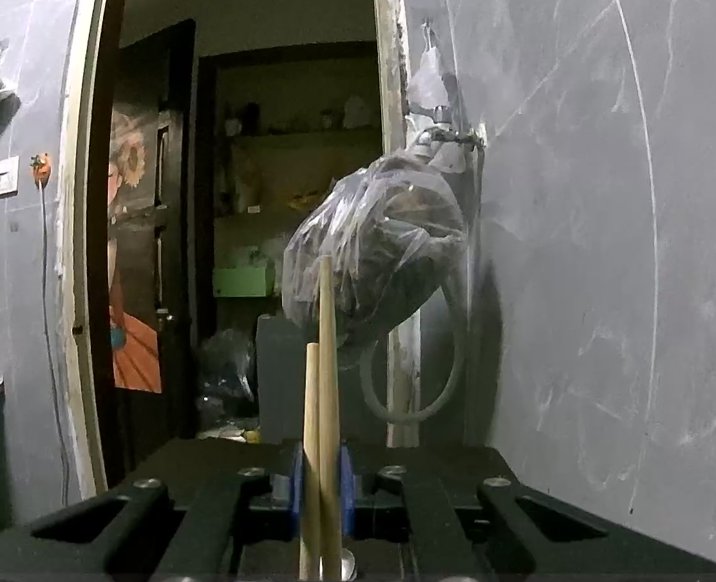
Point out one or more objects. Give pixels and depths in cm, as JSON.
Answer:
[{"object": "plastic bag", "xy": [371, 250], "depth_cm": 59.8}, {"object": "open doorway", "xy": [243, 211], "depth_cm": 214.6}]

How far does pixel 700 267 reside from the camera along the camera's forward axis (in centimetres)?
21.5

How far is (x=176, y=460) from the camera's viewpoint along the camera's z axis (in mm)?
573

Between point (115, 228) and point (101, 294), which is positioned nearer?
point (101, 294)

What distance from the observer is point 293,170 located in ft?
7.105

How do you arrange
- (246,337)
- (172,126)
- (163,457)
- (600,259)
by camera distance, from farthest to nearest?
(246,337) > (172,126) > (163,457) > (600,259)

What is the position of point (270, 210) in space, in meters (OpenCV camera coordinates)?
(-0.398, -0.375, 2.152)

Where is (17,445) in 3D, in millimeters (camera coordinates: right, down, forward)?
(-851, 374, 930)

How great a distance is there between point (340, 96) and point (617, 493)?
2.159 m

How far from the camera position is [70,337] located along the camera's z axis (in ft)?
3.056

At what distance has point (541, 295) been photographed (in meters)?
0.488

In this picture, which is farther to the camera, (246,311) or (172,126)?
(246,311)

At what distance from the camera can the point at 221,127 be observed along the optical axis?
217.8 cm

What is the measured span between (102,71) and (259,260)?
4.149 ft

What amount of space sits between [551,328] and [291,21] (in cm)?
204.9

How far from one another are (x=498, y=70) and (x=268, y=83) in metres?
1.858

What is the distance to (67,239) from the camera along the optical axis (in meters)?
0.929

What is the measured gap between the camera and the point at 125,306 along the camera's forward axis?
1.735 metres
